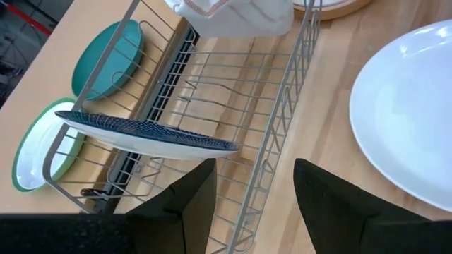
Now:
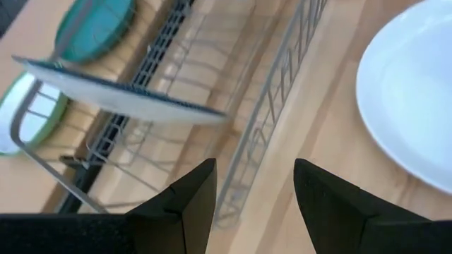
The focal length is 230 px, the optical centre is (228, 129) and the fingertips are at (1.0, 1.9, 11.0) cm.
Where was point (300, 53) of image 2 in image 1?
[297, 86]
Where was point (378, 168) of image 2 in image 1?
[377, 188]
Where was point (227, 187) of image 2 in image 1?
[243, 215]
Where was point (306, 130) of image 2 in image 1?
[308, 155]
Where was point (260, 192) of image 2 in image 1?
[271, 215]
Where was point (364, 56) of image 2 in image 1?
[355, 84]
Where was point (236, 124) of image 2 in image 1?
[243, 152]
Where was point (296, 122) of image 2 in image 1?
[299, 149]
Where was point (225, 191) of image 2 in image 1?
[242, 220]
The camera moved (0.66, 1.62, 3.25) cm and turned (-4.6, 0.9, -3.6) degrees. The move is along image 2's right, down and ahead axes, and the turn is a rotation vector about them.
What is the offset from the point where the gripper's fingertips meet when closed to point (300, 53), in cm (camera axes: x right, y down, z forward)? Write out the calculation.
In image 1: (297, 86)
Lens distortion: small
With the camera's turn undone = (297, 86) rotated by (4.6, -0.9, 3.6) degrees = (297, 71)
Parallax in y = 71 − 53 = 18 px
Pixels from centre = 71 − 129 = -58 px
Depth = (focal length × move down − pixels from centre × move ahead) ÷ parallax = (230 × 1.62 − (-58) × 3.25) ÷ 18 = (372.6 − (-188.5)) ÷ 18 = 561.1 ÷ 18 = 31.2 cm
Right of the camera ≈ 9.9 cm
Down from the camera ≈ -10.4 cm
From the fingertips = (right, down, depth) − fingertips = (9.9, -10.4, 31.2) − (1.0, 1.9, 11.0) = (8.9, -12.3, 20.2) cm
Would the fingertips close on that exact spot? no
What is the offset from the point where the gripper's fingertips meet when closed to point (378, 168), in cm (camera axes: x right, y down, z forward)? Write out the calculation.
In image 1: (377, 188)
Lens distortion: small
With the camera's turn undone = (377, 188) rotated by (4.6, -0.9, 3.6) degrees = (366, 177)
Parallax in x = 366 − 378 = -12 px
Pixels from centre = 366 − 228 = 138 px
Depth = (focal length × move right − pixels from centre × move ahead) ÷ parallax = (230 × 0.66 − 138 × 3.25) ÷ (-12) = (151.8 − 448.5) ÷ (-12) = -296.7 ÷ (-12) = 24.7 cm
Right of the camera ≈ 16.4 cm
Down from the camera ≈ 4.3 cm
From the fingertips = (right, down, depth) − fingertips = (16.4, 4.3, 24.7) − (1.0, 1.9, 11.0) = (15.4, 2.4, 13.7) cm
Would the fingertips close on that exact spot? no
